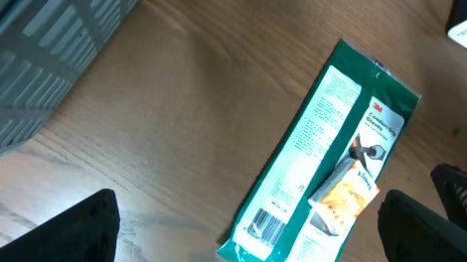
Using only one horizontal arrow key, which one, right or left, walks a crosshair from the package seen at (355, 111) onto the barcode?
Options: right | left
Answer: left
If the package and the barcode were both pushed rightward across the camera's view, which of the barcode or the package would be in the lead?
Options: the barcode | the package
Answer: the package
